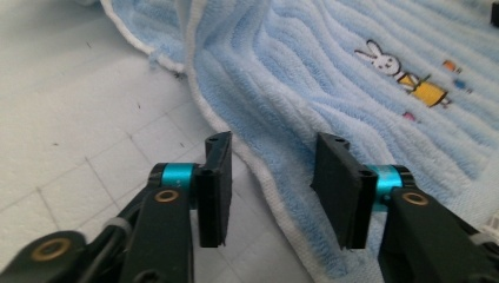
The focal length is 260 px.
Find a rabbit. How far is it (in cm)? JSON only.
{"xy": [430, 93], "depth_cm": 15.0}
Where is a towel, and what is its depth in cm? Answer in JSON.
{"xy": [373, 72], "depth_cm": 15.0}
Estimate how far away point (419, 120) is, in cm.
13.7
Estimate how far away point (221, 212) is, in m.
0.072
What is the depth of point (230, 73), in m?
0.112
